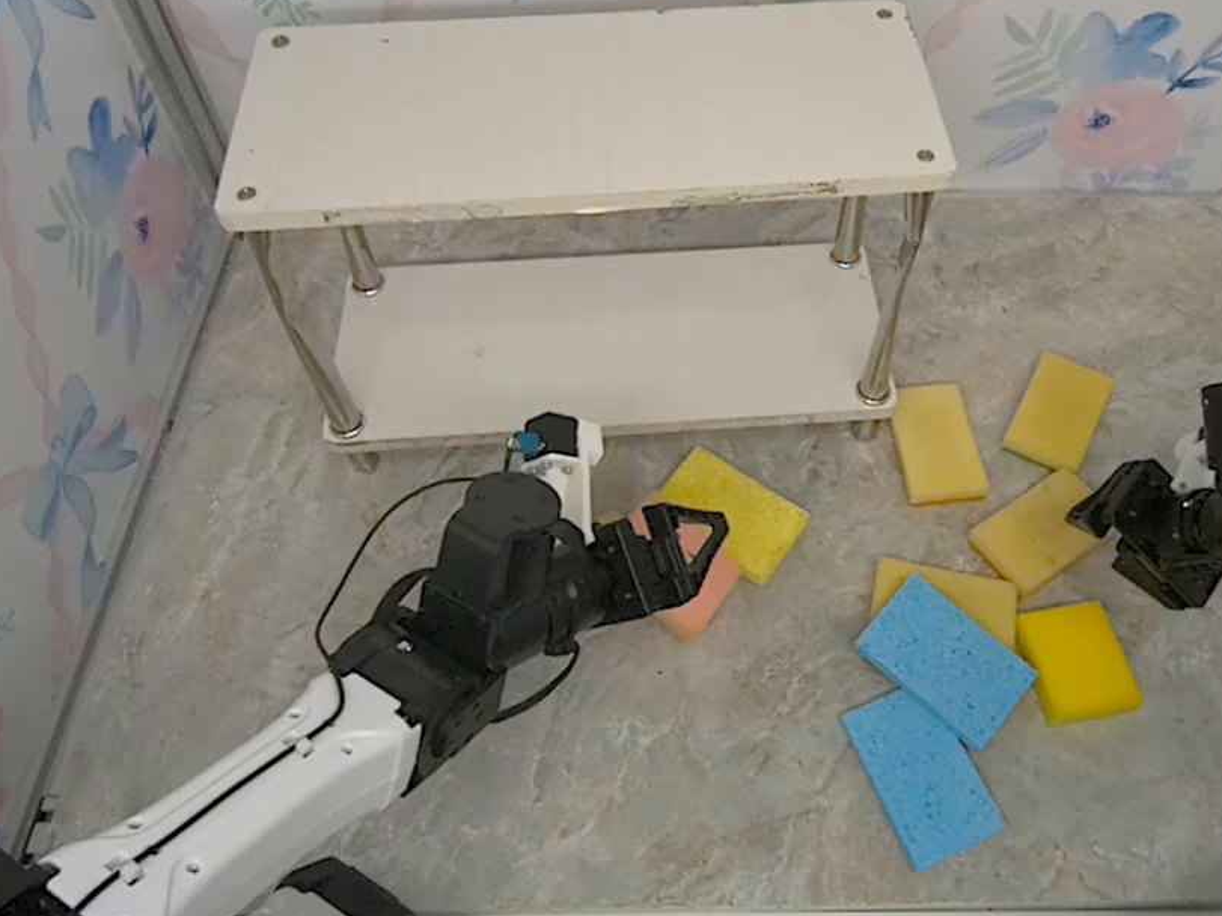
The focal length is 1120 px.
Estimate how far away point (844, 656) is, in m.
0.909
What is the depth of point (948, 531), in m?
0.984
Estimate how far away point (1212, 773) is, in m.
0.855
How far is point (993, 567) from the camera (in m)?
0.953
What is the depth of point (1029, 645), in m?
0.899
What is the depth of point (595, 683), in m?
0.899
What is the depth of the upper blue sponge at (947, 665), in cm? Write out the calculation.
Actual size ~ 12.2 cm
Endpoints: (883, 611), (1011, 719)
Apparent size = sqrt((1011 - 883)**2 + (719 - 611)**2) = 167 px
Depth = focal length * actual size / apparent size = 1120 * 12.2 / 167 = 81.8 cm
